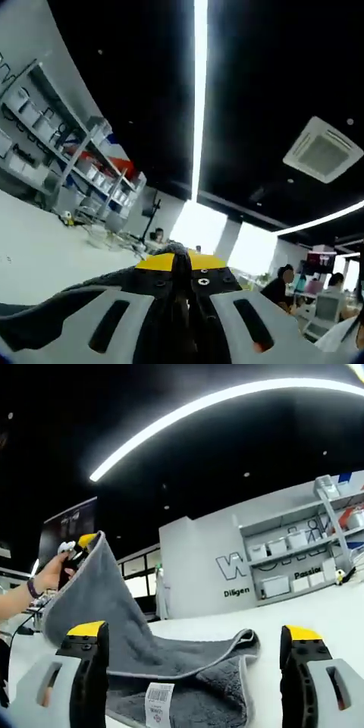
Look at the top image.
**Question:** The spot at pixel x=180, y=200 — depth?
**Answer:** I'd say 660.6 centimeters.

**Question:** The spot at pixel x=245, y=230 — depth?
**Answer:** I'd say 562.1 centimeters.

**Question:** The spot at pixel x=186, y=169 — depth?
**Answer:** I'd say 429.5 centimeters.

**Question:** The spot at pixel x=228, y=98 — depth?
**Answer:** I'd say 203.2 centimeters.

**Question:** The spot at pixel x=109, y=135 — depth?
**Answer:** I'd say 360.0 centimeters.

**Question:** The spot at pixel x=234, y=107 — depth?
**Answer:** I'd say 211.8 centimeters.

